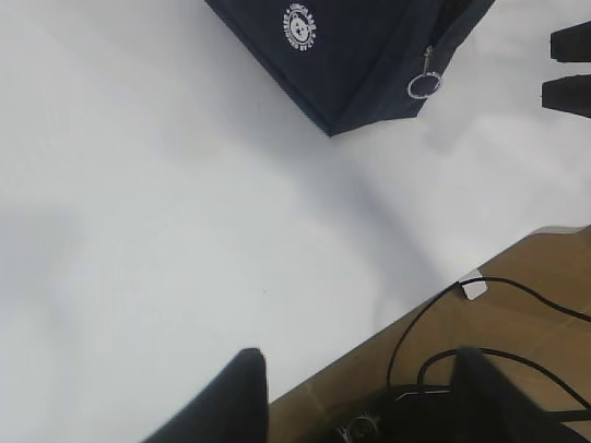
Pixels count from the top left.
Query: How far to the left or right of where the gripper is pointing is the bag near (362, 49)? Use a full sentence.
Result: The lateral offset of the bag near (362, 49) from the gripper fingertips is 4 millimeters to the right.
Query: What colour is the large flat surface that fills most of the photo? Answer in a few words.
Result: White
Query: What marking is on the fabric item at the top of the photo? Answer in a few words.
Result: A round white logo with lettering
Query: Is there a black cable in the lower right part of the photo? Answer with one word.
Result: Yes
Query: In the wrist image, what vertical offset does the bag near (362, 49) have from the end effector's pointing axis? Use a full sentence.
Result: The gripper's vertical error to the bag near (362, 49), expressed in its own frame, is 64 millimeters up.
